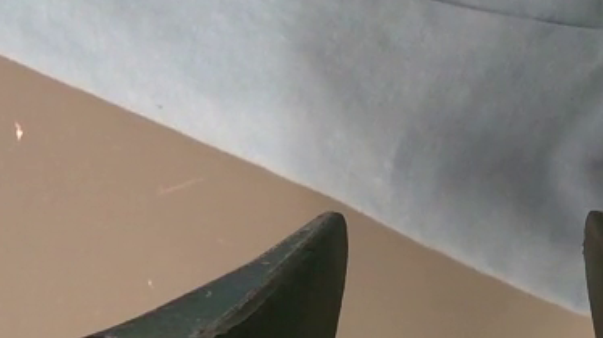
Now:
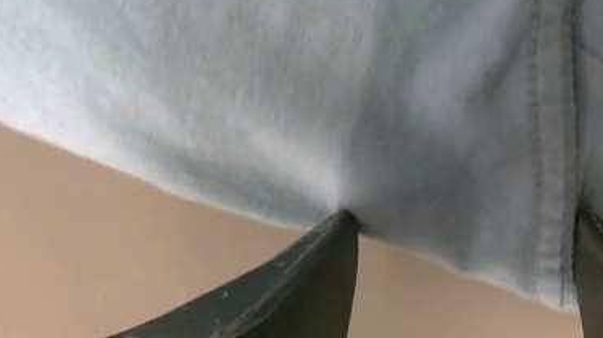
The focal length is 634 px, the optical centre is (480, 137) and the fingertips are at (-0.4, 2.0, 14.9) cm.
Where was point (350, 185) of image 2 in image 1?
[491, 227]
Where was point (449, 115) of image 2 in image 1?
[579, 177]
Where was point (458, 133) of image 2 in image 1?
[585, 193]
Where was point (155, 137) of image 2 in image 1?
[356, 173]
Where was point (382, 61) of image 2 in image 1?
[532, 133]
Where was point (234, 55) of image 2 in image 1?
[428, 119]
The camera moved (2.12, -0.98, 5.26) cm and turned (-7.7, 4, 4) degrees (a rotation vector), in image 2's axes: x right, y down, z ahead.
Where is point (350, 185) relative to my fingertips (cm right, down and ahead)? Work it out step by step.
Same point in image 1: (491, 227)
Lens distortion: small
With the camera's turn undone = (491, 227) rotated by (7.7, -4, -4) degrees = (450, 142)
Shift in x = 450 − 350 = 100 px
Pixels from centre = 450 − 480 = -30 px
Depth = (focal length × move right − pixels from centre × move ahead) / shift = (634 × 2.12 − (-30) × 5.26) / 100 = (1344.08 − (-157.8)) / 100 = 1501.88 / 100 = 15.0 cm
Right of the camera = (x − centre x) × depth / focal length = (350 − 480) × 15.0 / 634 = -3.1 cm
Down from the camera = (y − centre y) × depth / focal length = (185 − 137) × 15.0 / 634 = 1.1 cm
Offset = (right, down, depth) − fingertips = (-3.1, 1.1, 15.0) − (-0.4, 2.0, 14.9) = (-2.7, -0.9, 0.1) cm
Would the fingertips close on that exact spot? maybe
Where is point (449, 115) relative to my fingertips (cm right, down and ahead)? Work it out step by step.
Same point in image 1: (579, 177)
Lens distortion: small
With the camera's turn undone = (579, 177) rotated by (7.7, -4, -4) degrees = (534, 86)
Shift in x = 534 − 449 = 85 px
Pixels from centre = 534 − 480 = 54 px
Depth = (focal length × move right − pixels from centre × move ahead) / shift = (634 × 2.12 − 54 × 5.26) / 85 = (1344.08 − 284.04) / 85 = 1060.04 / 85 = 12.5 cm
Right of the camera = (x − centre x) × depth / focal length = (449 − 480) × 12.5 / 634 = -0.6 cm
Down from the camera = (y − centre y) × depth / focal length = (115 − 137) × 12.5 / 634 = -0.4 cm
Offset = (right, down, depth) − fingertips = (-0.6, -0.4, 12.5) − (-0.4, 2.0, 14.9) = (-0.2, -2.4, -2.4) cm
Would the fingertips close on that exact spot? no
